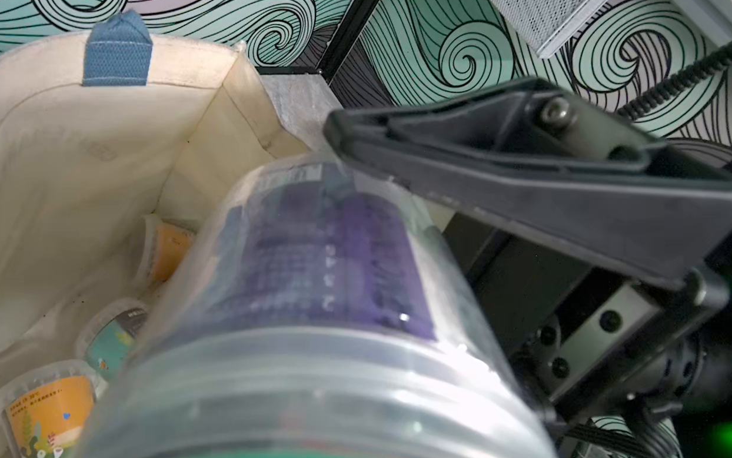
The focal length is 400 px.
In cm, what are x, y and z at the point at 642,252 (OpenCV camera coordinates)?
(5.8, 0.5, 9.6)

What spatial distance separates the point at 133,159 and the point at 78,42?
10.9 cm

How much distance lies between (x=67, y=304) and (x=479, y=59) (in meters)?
0.662

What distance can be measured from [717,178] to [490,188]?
46 millimetres

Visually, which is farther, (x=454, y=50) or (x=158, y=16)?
(x=454, y=50)

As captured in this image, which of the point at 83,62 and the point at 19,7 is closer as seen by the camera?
the point at 83,62

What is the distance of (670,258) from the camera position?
0.317 ft

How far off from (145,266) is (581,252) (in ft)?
1.211

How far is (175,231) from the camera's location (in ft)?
1.201

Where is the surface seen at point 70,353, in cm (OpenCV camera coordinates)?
(-25.8, 10.1, 30.2)

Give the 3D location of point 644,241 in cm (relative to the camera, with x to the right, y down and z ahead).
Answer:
(5.7, 0.3, 9.5)

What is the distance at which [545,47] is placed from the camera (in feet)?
1.870

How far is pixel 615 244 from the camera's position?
0.095 meters

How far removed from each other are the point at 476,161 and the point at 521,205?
0.042 ft

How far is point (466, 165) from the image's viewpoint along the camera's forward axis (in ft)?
0.294

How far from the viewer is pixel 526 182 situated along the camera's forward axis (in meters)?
0.089

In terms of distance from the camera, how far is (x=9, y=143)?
0.584ft

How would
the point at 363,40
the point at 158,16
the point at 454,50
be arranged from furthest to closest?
the point at 363,40 > the point at 454,50 > the point at 158,16

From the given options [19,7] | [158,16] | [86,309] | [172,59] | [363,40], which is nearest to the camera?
[172,59]

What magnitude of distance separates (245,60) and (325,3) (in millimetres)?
516

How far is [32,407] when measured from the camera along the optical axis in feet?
0.806

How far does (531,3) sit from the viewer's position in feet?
1.877

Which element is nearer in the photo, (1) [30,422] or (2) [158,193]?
(1) [30,422]
